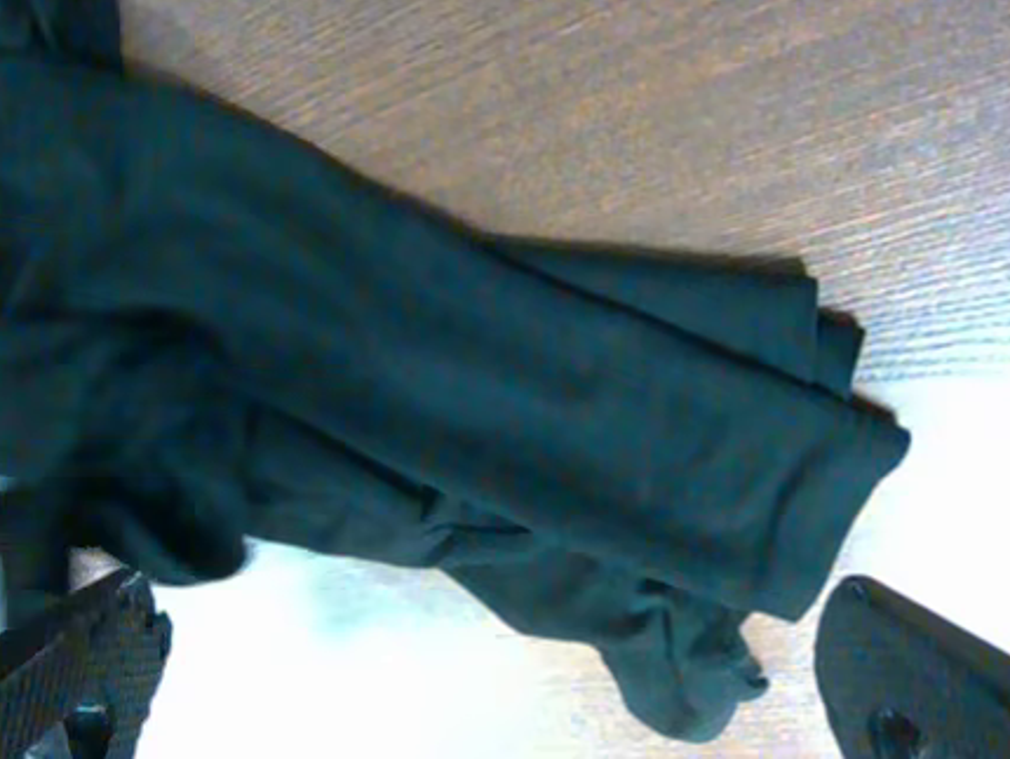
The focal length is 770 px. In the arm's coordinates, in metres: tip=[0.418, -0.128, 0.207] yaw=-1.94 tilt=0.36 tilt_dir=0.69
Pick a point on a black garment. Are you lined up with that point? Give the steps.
Black garment: pixel (137, 316)
Where the gripper would land: (669, 292)
Offset right in the picture ≈ -0.253 m
Offset up in the picture ≈ -0.028 m
Picture right, in the arm's axes = (cos(yaw), sin(yaw)) = (cos(-1.94), sin(-1.94)) = (-0.361, -0.933)
Picture up, in the arm's axes = (-sin(yaw), cos(yaw)) = (0.933, -0.361)
Move = offset right * picture right + offset up * picture up = -0.253 * (-0.361, -0.933) + (-0.028) * (0.933, -0.361) = (0.065, 0.246) m
Target = tip + move = (0.418, -0.128) + (0.065, 0.246) = (0.483, 0.118) m
Length of the move = sqrt(0.065^2 + 0.246^2) = 0.254 m
Lined up (within 0.02 m)? 0.254 >= 0.02, so no
